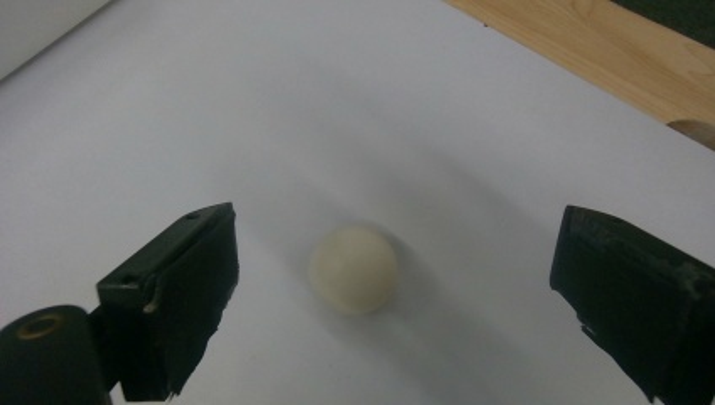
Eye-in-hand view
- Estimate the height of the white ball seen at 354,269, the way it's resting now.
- 37 millimeters
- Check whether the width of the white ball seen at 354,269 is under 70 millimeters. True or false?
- True
